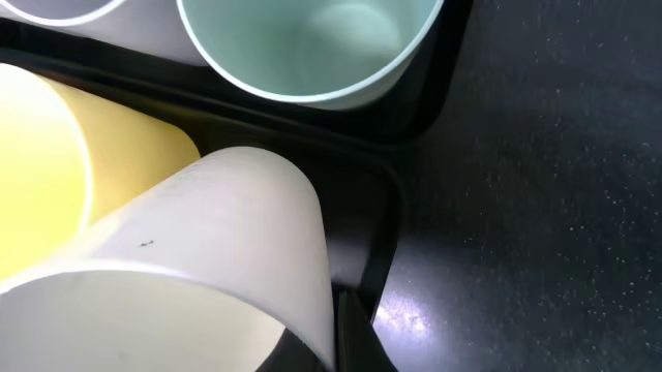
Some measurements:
the spot at [415, 45] or the spot at [626, 79] nearer camera: the spot at [415, 45]
3D dist the spot at [415, 45] to the spot at [531, 272]: 13.0cm
the spot at [404, 304] vs the spot at [117, 188] farther: the spot at [404, 304]
farther from camera (the spot at [344, 95] vs the spot at [531, 272]): the spot at [531, 272]
range the spot at [626, 79] to the spot at [405, 248]: 12.1cm
